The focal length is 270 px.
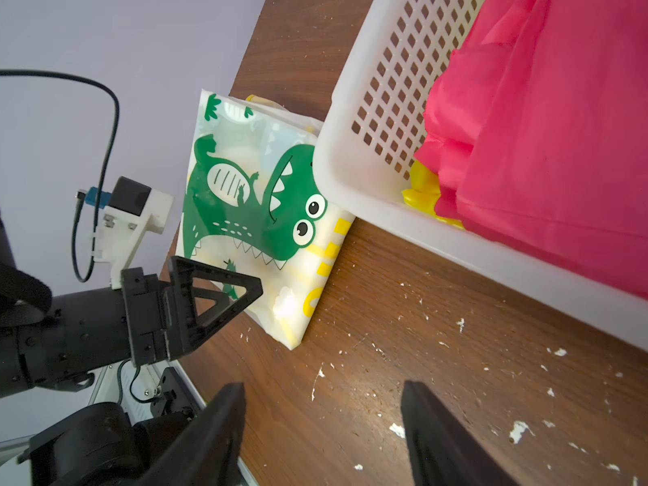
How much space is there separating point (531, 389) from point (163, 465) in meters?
0.22

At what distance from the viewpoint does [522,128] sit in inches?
5.59

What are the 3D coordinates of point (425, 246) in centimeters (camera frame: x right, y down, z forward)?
(5.1, 0.2, 14.2)

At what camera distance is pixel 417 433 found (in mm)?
72

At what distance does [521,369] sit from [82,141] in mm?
600

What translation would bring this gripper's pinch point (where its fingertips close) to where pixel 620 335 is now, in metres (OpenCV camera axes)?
(0.104, -0.021, 0.007)

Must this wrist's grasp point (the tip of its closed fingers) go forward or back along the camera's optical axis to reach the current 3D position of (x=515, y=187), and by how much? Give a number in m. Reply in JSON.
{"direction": "forward", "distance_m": 0.040}

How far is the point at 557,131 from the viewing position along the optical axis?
134 mm

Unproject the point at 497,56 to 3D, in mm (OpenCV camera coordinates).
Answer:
(98, -100, 163)

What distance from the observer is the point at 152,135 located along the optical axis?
47.0cm

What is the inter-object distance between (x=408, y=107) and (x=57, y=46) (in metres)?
0.48

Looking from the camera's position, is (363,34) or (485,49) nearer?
(485,49)

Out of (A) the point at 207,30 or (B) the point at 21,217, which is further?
(A) the point at 207,30

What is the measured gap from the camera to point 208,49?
0.49 metres

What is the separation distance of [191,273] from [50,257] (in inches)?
16.17

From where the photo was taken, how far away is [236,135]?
32.5 centimetres

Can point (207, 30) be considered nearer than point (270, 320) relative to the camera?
No

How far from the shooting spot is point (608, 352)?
174mm

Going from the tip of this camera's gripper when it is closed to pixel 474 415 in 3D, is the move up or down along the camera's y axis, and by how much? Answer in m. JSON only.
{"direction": "down", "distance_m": 0.063}

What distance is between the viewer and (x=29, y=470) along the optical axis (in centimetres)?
22.3

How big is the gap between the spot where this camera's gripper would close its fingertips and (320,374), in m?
0.19

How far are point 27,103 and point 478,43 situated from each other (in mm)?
540

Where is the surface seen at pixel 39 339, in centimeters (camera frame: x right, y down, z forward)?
(-18.8, 6.0, 16.7)

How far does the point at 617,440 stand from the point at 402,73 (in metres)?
0.25

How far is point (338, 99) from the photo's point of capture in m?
0.20

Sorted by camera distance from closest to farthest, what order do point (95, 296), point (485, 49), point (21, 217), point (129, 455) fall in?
point (485, 49)
point (95, 296)
point (129, 455)
point (21, 217)

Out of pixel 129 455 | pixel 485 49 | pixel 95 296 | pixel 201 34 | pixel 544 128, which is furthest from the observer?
pixel 201 34
